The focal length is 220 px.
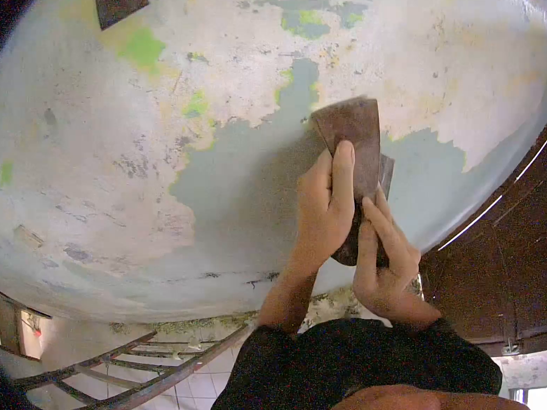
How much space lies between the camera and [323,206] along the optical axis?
0.21 meters

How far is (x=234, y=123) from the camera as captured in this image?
0.20m

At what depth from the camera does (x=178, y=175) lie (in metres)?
0.24

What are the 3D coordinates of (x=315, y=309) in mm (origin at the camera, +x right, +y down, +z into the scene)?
(276, 721, 1341)

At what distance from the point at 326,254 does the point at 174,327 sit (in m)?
1.73

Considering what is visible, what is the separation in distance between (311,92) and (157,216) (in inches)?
10.71

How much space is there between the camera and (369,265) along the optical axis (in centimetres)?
21.0

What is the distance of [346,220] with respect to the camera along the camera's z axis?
0.21 metres

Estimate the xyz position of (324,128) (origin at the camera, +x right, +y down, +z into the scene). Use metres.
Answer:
(0.052, -0.080, 0.210)

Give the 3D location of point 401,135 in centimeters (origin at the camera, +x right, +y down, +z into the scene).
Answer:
(17.7, -10.0, 25.4)

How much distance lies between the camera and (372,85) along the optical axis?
18.5 cm

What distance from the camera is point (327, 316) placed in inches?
51.59

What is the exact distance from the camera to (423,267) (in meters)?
1.33

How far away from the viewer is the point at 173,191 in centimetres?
26.4
